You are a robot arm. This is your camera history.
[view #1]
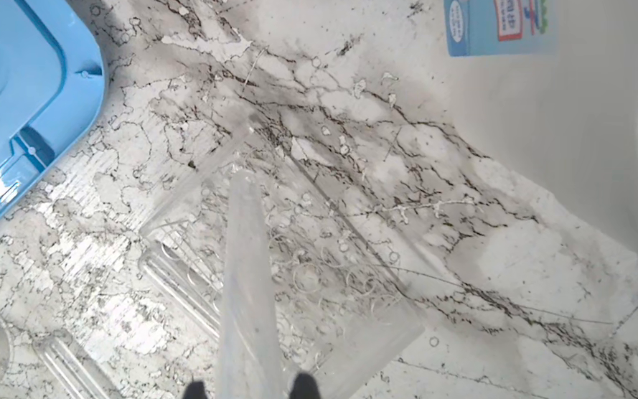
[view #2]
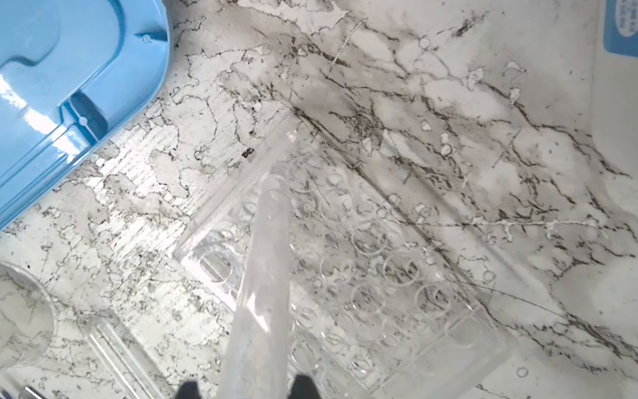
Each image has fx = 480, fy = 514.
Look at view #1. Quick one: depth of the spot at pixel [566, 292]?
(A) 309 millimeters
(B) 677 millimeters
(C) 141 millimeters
(A)
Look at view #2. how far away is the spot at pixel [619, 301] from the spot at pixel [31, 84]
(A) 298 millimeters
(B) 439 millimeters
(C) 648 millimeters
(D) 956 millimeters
(A)
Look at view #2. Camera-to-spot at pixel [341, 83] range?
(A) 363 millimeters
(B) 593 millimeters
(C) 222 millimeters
(C)
